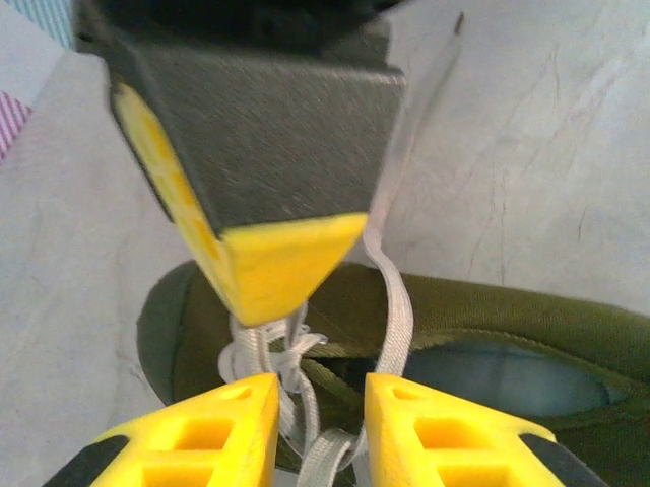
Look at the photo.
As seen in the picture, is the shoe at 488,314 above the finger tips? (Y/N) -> Y.
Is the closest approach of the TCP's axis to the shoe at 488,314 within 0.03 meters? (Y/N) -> N.
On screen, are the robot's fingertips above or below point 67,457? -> Above.
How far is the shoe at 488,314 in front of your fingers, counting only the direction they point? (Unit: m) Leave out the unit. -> 0.049
